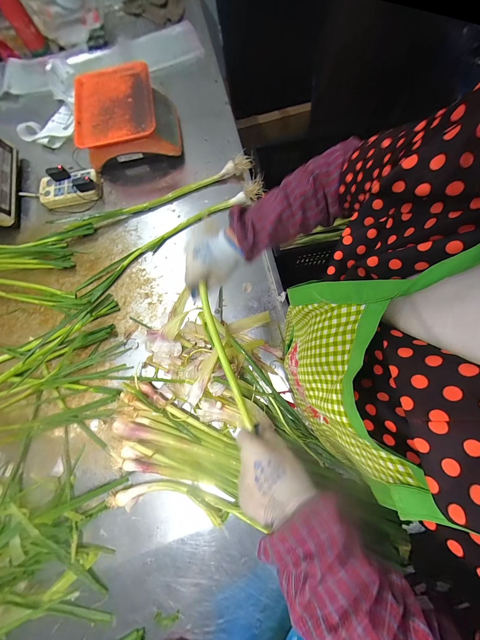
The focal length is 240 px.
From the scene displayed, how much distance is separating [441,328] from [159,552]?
0.68 metres

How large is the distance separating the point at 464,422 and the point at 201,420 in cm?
49.6

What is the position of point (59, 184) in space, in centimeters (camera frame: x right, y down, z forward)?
(-56.2, -42.2, 73.6)

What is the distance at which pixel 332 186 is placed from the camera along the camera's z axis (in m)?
0.35

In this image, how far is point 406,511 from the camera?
0.621ft

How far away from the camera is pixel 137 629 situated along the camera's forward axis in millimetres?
481

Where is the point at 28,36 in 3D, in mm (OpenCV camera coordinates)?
(-801, -1077, 897)

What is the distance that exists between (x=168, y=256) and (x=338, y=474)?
681 mm

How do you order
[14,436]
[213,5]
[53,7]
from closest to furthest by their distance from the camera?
1. [14,436]
2. [53,7]
3. [213,5]

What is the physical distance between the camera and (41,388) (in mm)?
588

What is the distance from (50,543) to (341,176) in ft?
2.98

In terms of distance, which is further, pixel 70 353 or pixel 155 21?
pixel 155 21

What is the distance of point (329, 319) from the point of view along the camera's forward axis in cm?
24.5

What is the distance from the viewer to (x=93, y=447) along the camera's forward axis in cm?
57.8

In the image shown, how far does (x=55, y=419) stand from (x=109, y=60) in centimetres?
130.8

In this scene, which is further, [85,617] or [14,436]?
[14,436]

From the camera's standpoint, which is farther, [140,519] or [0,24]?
[0,24]

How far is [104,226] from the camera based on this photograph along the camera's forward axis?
2.402ft

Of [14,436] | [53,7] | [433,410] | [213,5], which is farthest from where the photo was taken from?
[213,5]

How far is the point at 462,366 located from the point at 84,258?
0.85 metres

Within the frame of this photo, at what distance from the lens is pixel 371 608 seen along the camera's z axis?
21.2 cm

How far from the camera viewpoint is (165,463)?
52.4 cm

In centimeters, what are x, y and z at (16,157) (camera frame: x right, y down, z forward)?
(-75.5, -54.8, 79.9)
